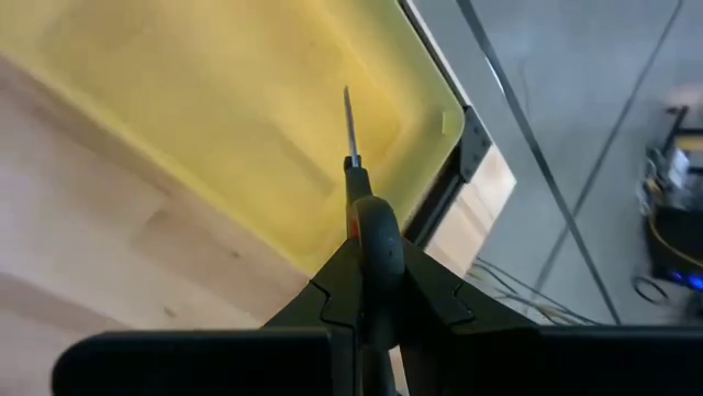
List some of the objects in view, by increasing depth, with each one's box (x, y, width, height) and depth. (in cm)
- yellow plastic tray: [0, 0, 464, 274], 26.2 cm
- black metal bracket: [399, 0, 93, 249], 38.0 cm
- black electronic device: [639, 106, 64, 186], 342.1 cm

